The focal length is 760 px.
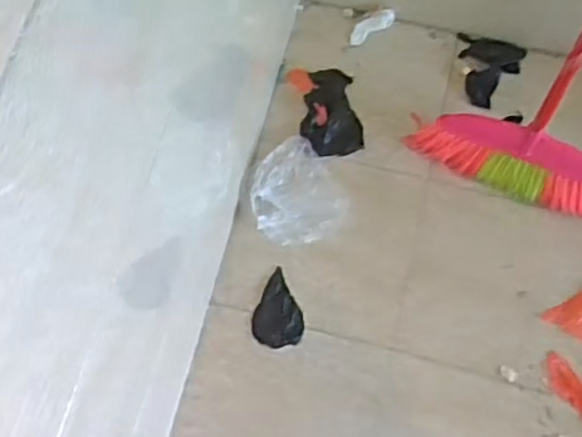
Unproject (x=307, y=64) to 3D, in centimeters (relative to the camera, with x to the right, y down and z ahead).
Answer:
(3.2, -30.3, 148.7)

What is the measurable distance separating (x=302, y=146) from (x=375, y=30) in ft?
1.19

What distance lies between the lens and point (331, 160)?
1345mm

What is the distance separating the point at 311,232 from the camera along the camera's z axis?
128.3 cm

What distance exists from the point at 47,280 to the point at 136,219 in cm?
18.9

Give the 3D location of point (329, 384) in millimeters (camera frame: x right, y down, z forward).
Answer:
(61, 260, 1191)

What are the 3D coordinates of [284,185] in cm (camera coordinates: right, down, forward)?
(-1.1, -5.6, 130.1)

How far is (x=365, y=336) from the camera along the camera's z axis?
1.22m

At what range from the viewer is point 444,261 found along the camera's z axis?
1.29 meters

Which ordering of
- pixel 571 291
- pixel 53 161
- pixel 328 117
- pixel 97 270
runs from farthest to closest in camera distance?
pixel 328 117 > pixel 571 291 > pixel 97 270 > pixel 53 161

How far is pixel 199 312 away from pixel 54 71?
777mm

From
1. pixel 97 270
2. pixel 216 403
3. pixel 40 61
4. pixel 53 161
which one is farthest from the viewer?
pixel 216 403

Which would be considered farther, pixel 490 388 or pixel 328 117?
pixel 328 117

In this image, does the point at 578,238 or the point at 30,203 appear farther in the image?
the point at 578,238

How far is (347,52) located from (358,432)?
2.478 feet

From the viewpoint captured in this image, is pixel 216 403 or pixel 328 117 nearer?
pixel 216 403

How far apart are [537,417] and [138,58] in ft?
2.95

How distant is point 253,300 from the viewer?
4.061ft

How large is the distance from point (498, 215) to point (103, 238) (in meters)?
0.92

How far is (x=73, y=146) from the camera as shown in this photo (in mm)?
492

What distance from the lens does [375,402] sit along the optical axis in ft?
3.90

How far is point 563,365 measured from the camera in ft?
4.01

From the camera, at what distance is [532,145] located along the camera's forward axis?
4.328 ft
